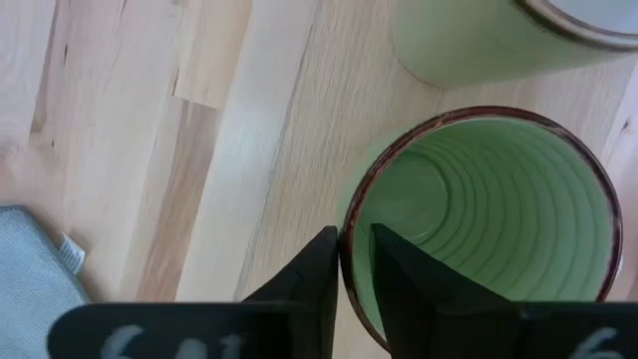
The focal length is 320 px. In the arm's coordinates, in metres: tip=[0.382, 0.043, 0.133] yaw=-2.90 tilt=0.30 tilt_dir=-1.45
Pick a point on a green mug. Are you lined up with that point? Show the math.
Green mug: pixel (485, 185)
Spot straight below the gripper: (329, 197)
Gap right in the image: about 0.071 m
Gap up in the image: about 0.015 m
Image right, in the arm's axes = (cos(yaw), sin(yaw)) = (cos(-2.90), sin(-2.90)) = (-0.971, -0.239)
Image up, in the arm's axes = (-sin(yaw), cos(yaw)) = (0.239, -0.971)
Move = gap right * image right + gap up * image up = 0.071 * (-0.971, -0.239) + 0.015 * (0.239, -0.971) = (-0.065, -0.032) m
Target = tip + move = (0.382, 0.043) + (-0.065, -0.032) = (0.317, 0.011) m
Distance to move = sqrt((-0.065)^2 + (-0.032)^2) = 0.072 m
Lined up (within 0.02 m)? 0.072 >= 0.02, so no
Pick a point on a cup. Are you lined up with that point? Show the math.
Cup: pixel (550, 39)
Spot straight below the gripper: (329, 197)
Gap right in the image: about 0.048 m
Gap up in the image: about 0.057 m
Image right, in the arm's axes = (cos(yaw), sin(yaw)) = (cos(-2.90), sin(-2.90)) = (-0.971, -0.239)
Image up, in the arm's axes = (-sin(yaw), cos(yaw)) = (0.239, -0.971)
Move = gap right * image right + gap up * image up = 0.048 * (-0.971, -0.239) + 0.057 * (0.239, -0.971) = (-0.033, -0.067) m
Target = tip + move = (0.382, 0.043) + (-0.033, -0.067) = (0.349, -0.024) m
Distance to move = sqrt((-0.033)^2 + (-0.067)^2) = 0.075 m
Lined up (within 0.02 m)? 0.075 >= 0.02, so no
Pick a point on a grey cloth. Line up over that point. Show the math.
Grey cloth: pixel (41, 288)
Spot straight below the gripper: (329, 197)
Gap right in the image: about -0.215 m
Gap up in the image: about -0.065 m
Image right, in the arm's axes = (cos(yaw), sin(yaw)) = (cos(-2.90), sin(-2.90)) = (-0.971, -0.239)
Image up, in the arm's axes = (-sin(yaw), cos(yaw)) = (0.239, -0.971)
Move = gap right * image right + gap up * image up = -0.215 * (-0.971, -0.239) + (-0.065) * (0.239, -0.971) = (0.193, 0.115) m
Target = tip + move = (0.382, 0.043) + (0.193, 0.115) = (0.575, 0.158) m
Distance to move = sqrt(0.193^2 + 0.115^2) = 0.225 m
Lined up to begin with (within 0.02 m)? 0.225 >= 0.02, so no
